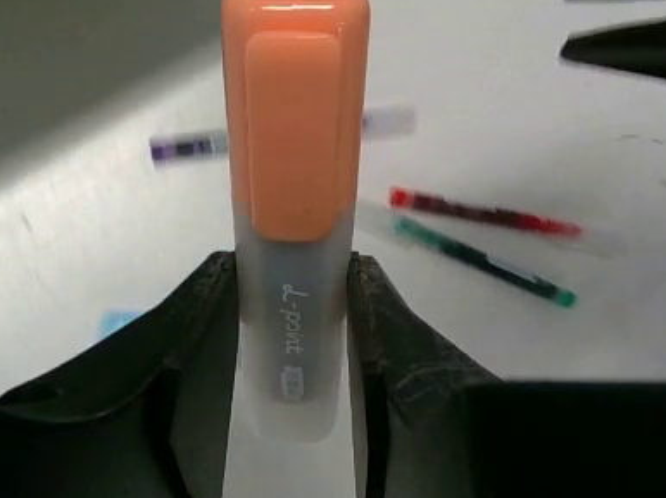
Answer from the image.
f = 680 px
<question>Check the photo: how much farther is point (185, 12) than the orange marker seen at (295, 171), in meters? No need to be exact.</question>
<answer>0.23</answer>
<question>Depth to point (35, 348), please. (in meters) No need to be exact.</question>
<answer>0.31</answer>
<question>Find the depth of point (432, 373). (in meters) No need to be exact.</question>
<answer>0.08</answer>
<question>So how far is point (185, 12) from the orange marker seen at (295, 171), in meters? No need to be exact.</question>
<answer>0.26</answer>
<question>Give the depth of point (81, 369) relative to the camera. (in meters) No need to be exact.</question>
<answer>0.08</answer>
